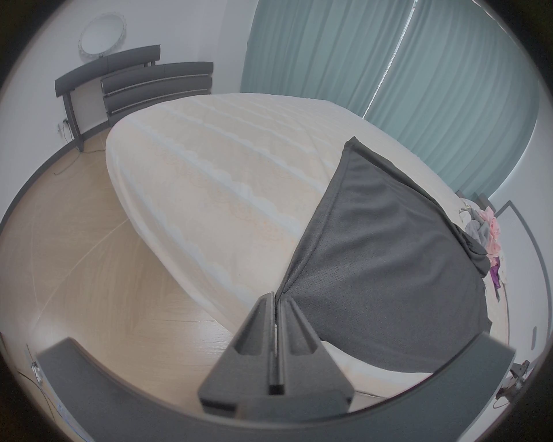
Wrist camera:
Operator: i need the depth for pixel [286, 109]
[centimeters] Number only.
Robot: 39.5
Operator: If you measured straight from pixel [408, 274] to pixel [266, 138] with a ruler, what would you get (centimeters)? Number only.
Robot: 26.8
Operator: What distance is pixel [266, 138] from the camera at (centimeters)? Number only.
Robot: 22.4
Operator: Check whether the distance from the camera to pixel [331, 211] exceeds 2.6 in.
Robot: yes
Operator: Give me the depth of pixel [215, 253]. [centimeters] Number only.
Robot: 11.5
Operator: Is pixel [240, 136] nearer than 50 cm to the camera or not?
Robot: yes
